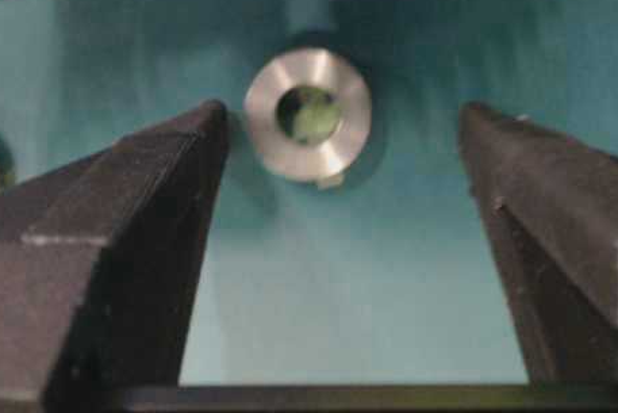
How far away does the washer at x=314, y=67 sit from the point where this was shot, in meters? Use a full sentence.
The camera sees the washer at x=314, y=67 at a depth of 0.161 meters.
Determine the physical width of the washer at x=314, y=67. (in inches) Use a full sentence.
The real-world width of the washer at x=314, y=67 is close to 0.9 inches.
